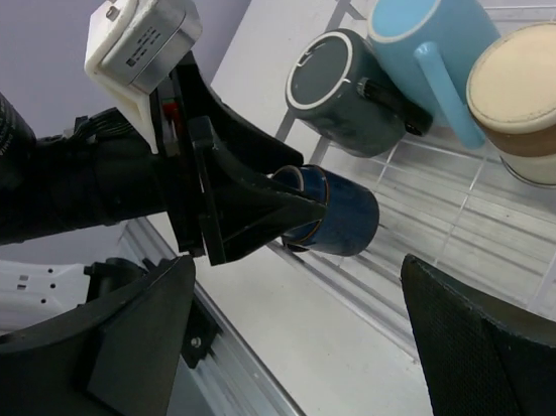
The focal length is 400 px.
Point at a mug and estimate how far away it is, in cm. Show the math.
Location: (346, 230)
Endpoints: (325, 170), (325, 252)
Apparent size = 252 - 170 = 82 px
Real size ~ 6.5 cm
Distance = focal length * real size / apparent size = 400 * 6.5 / 82 = 31.7 cm
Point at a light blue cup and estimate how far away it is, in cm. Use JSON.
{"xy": [429, 28], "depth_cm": 24.6}
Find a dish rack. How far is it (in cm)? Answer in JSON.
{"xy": [530, 245], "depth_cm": 30.4}
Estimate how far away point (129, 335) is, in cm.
9.0
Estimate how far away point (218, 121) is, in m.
0.266
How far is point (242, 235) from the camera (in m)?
0.253
